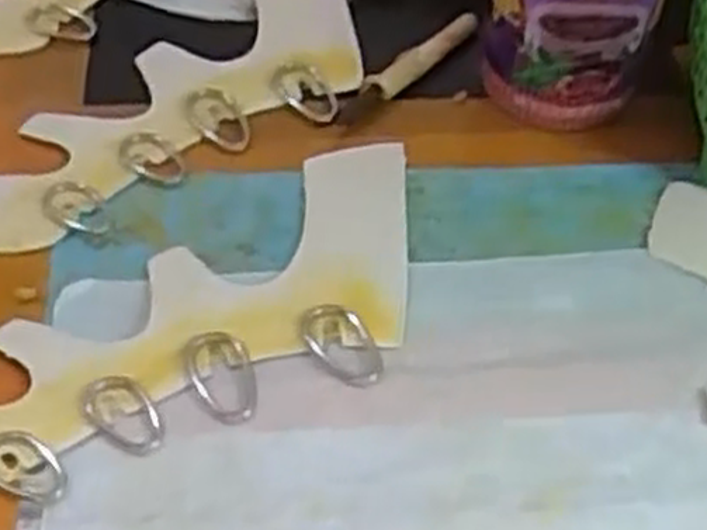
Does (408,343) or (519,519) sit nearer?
(519,519)

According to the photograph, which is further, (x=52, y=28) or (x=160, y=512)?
(x=52, y=28)

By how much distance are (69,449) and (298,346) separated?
8.1cm

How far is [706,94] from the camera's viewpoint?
1.358 ft

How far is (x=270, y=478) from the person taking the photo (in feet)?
1.09

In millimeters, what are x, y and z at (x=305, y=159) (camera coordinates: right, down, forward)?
(-18, -40, 430)

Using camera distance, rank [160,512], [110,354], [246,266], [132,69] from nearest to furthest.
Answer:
[160,512]
[110,354]
[246,266]
[132,69]

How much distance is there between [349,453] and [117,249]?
0.392 ft

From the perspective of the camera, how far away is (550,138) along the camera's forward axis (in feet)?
1.46

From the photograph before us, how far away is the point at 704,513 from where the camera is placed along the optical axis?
327 mm

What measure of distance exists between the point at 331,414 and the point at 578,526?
8.5cm

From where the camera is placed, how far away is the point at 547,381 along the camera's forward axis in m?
0.36

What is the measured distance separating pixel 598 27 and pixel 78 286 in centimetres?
20.9

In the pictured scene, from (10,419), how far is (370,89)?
201mm

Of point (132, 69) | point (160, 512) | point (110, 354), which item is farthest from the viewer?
point (132, 69)

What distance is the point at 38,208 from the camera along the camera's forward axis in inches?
15.96

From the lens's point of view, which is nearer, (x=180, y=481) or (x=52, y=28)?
(x=180, y=481)

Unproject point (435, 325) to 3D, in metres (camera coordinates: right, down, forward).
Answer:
(0.028, 0.021, 0.381)

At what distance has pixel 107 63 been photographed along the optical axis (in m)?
0.47

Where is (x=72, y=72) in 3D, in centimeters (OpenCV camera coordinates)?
(-11.8, -8.0, 47.2)

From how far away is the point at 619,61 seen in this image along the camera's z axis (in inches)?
16.74

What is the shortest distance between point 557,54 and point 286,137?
0.11m

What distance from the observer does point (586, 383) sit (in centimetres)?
36.4
